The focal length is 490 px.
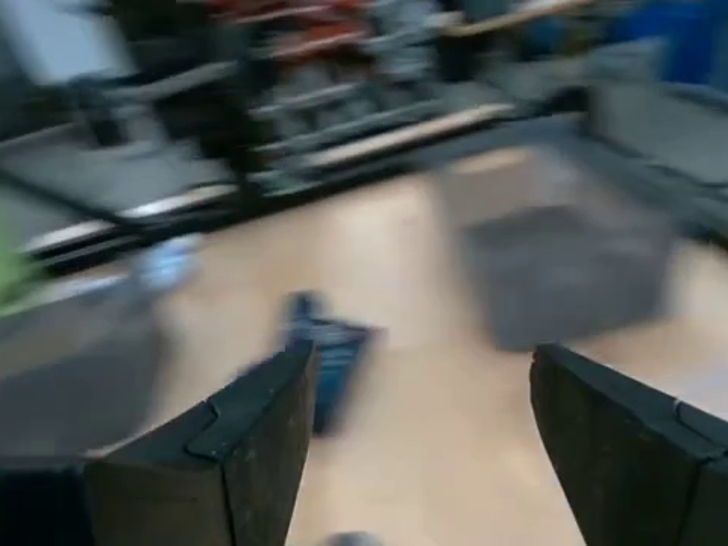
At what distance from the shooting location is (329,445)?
304mm

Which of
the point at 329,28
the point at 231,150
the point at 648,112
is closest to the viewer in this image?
the point at 231,150

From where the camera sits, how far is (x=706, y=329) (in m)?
0.302

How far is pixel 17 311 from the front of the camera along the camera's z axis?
1.751 ft

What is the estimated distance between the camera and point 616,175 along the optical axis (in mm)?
406

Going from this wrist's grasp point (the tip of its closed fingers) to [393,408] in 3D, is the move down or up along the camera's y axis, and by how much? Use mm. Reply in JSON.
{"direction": "down", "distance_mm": 68}

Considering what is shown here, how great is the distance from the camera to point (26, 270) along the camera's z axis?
0.560m

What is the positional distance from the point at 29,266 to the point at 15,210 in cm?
7.3

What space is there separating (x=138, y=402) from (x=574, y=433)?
0.332 m

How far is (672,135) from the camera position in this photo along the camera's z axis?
7.808 ft

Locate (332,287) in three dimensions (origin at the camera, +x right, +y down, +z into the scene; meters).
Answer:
(-0.029, 0.013, 0.460)

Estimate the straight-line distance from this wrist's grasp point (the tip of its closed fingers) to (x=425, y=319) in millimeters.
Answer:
279

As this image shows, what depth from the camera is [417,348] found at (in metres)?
0.358

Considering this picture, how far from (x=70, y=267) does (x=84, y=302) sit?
13.6cm

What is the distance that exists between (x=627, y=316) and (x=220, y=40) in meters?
0.368

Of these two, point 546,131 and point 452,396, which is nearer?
point 452,396

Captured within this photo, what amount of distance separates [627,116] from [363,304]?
2890 mm

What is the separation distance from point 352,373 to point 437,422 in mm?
69

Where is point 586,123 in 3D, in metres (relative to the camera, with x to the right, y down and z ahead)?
(0.278, -0.187, 0.607)

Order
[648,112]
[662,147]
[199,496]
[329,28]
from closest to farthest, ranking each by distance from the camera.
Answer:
[199,496]
[329,28]
[662,147]
[648,112]

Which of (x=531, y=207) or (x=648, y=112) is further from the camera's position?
(x=648, y=112)

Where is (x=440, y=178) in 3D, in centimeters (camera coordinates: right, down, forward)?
(7.2, -8.8, 45.7)

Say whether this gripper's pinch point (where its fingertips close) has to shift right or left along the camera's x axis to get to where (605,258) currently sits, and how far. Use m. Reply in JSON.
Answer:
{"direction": "right", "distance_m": 0.126}

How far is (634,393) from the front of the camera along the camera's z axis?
7.5cm

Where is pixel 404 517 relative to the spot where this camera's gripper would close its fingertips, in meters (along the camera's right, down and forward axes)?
(0.008, 0.107, 0.143)

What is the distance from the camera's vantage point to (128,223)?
624 mm

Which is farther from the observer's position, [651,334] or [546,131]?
[546,131]
